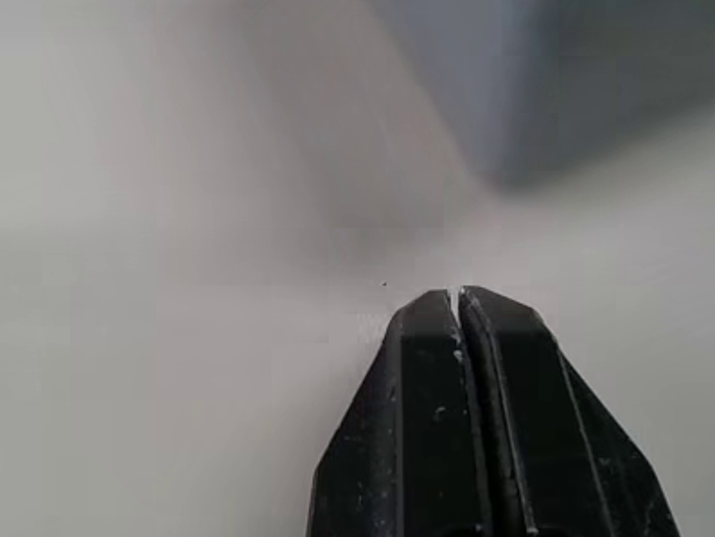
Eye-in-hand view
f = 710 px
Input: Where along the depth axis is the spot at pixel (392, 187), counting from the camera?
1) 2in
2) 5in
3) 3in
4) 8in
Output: 2
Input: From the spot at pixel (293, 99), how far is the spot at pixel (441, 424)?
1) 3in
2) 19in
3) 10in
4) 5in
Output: 1
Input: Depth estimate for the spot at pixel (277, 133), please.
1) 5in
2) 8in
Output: 1
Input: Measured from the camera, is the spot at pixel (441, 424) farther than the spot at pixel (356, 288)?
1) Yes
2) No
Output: 2
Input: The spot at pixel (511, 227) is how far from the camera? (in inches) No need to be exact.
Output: 4in.
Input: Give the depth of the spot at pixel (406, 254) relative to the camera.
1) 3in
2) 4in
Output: 2
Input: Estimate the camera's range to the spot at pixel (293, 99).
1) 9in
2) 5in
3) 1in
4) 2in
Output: 2
